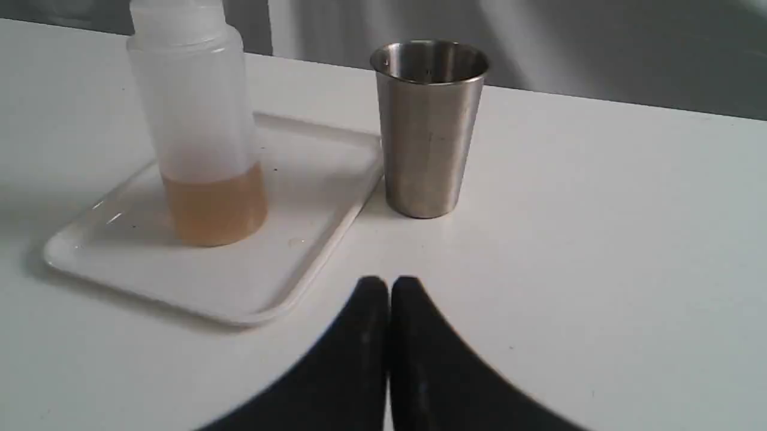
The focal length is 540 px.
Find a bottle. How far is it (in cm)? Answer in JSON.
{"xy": [184, 45], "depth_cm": 32.1}
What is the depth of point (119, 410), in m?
0.293
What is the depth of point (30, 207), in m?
0.442
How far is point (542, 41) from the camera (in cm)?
118.5
